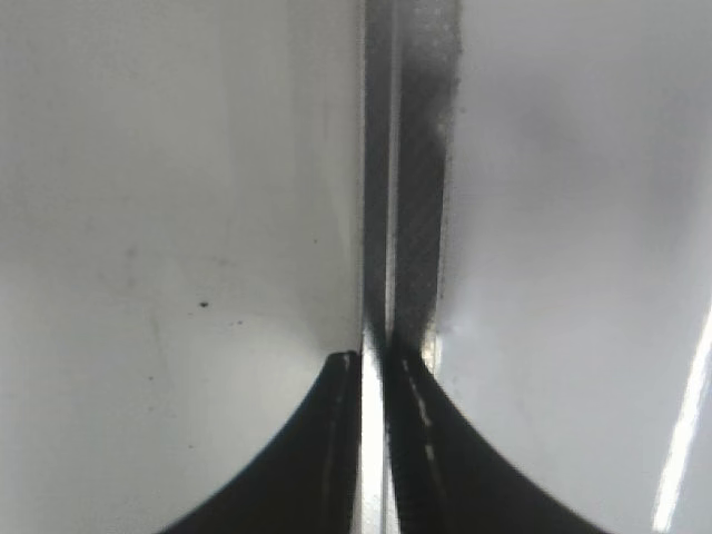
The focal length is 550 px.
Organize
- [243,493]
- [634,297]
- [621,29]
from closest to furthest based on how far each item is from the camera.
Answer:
[243,493], [621,29], [634,297]

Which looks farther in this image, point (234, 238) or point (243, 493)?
point (234, 238)

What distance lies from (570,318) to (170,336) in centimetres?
8.6

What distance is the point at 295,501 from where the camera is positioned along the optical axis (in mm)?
67

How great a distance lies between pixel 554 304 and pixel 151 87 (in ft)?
0.293

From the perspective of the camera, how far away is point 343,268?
0.370 ft

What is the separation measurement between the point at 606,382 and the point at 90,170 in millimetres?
117

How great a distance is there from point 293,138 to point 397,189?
22 millimetres

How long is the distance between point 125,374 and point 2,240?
0.038 m

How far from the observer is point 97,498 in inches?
5.49

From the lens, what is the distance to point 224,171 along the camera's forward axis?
0.349ft

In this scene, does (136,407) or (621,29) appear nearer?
(621,29)

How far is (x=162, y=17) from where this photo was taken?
0.093m

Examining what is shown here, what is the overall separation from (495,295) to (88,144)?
0.085 m

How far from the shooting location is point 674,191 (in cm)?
10.6

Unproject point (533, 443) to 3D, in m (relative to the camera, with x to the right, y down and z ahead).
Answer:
(0.041, 0.045, 0.128)

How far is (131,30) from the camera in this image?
0.094m

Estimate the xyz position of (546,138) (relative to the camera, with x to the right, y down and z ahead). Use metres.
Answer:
(0.035, -0.020, 0.102)

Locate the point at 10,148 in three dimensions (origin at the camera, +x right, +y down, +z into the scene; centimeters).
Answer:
(-6.5, -1.9, 10.5)

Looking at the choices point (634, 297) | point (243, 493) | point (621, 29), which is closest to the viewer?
point (243, 493)

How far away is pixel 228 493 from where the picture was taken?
0.227ft

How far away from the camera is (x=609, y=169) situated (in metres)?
0.104

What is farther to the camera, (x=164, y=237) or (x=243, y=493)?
(x=164, y=237)
